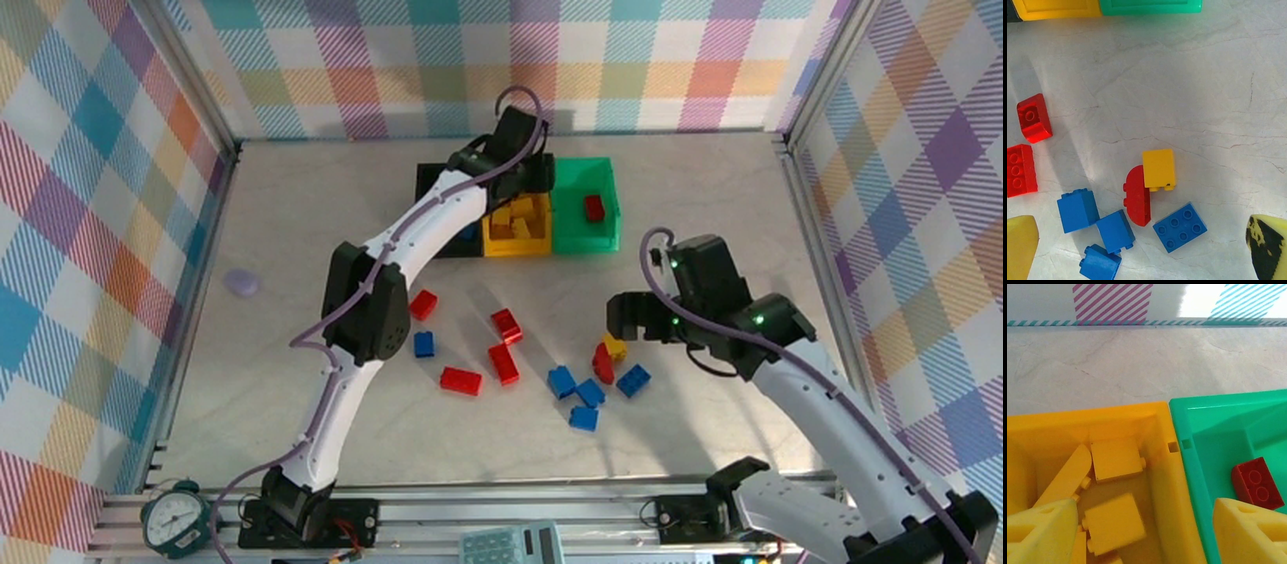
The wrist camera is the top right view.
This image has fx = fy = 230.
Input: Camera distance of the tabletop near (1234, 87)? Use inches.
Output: about 10.5 in
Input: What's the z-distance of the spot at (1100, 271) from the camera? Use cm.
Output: about 25.3 cm
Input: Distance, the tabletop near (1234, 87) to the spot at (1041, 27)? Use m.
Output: about 0.288 m
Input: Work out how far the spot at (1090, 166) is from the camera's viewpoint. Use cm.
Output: about 28.9 cm
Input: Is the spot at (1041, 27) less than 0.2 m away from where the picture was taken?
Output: nope
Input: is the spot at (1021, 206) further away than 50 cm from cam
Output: nope
